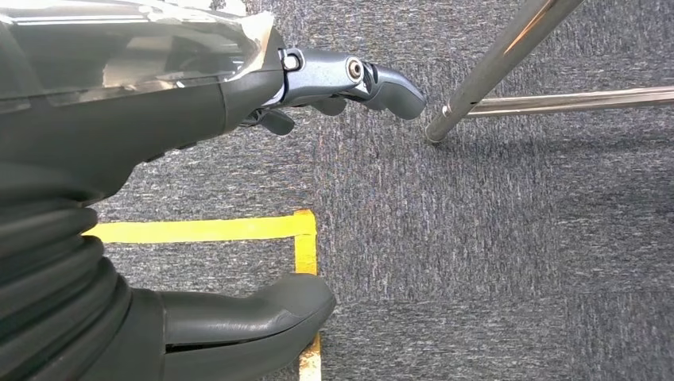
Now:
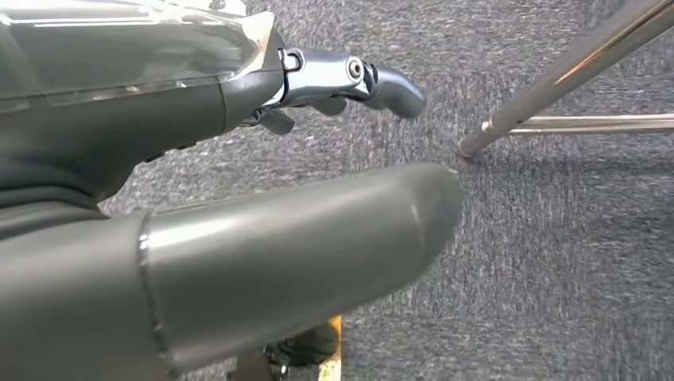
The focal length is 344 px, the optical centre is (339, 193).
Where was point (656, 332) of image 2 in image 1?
[625, 305]
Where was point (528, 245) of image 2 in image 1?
[498, 227]
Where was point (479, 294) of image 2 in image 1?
[453, 278]
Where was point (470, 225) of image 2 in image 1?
[442, 210]
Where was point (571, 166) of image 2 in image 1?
[537, 147]
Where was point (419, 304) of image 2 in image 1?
[394, 290]
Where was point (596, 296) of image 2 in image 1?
[566, 273]
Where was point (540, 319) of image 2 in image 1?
[513, 298]
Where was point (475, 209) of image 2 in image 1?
[445, 194]
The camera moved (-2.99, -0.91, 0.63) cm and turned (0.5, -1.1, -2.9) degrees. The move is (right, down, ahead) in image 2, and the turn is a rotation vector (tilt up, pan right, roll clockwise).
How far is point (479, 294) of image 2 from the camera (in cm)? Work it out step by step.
Match in image 1: (453, 278)
Lens distortion: small
Corrected for the turn = (453, 278) rotated by (-0.5, 1.1, 2.9) degrees = (456, 288)
Shift in x = 456 − 479 = -23 px
Pixels from centre = 456 − 339 = 117 px
Depth = (focal length × move right − pixels from centre × move ahead) ÷ shift = (344 × (-2.99) − 117 × 0.63) ÷ (-23) = (-1028.56 − 73.71) ÷ (-23) = -1102.27 ÷ (-23) = 47.9 cm
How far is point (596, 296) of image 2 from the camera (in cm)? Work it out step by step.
Match in image 1: (566, 273)
Lens distortion: small
Corrected for the turn = (566, 273) rotated by (-0.5, 1.1, 2.9) degrees = (572, 289)
Shift in x = 572 − 596 = -24 px
Pixels from centre = 572 − 339 = 233 px
Depth = (focal length × move right − pixels from centre × move ahead) ÷ shift = (344 × (-2.99) − 233 × 0.63) ÷ (-24) = (-1028.56 − 146.79) ÷ (-24) = -1175.35 ÷ (-24) = 49.0 cm
